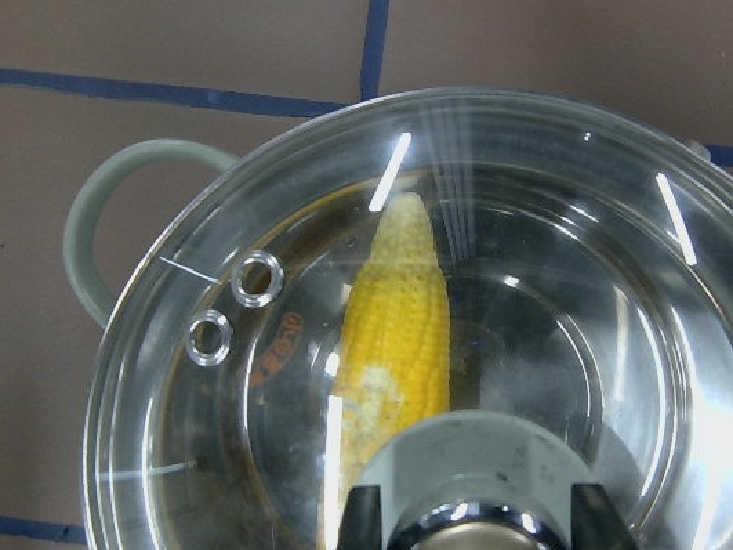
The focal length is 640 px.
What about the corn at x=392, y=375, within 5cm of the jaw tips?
No
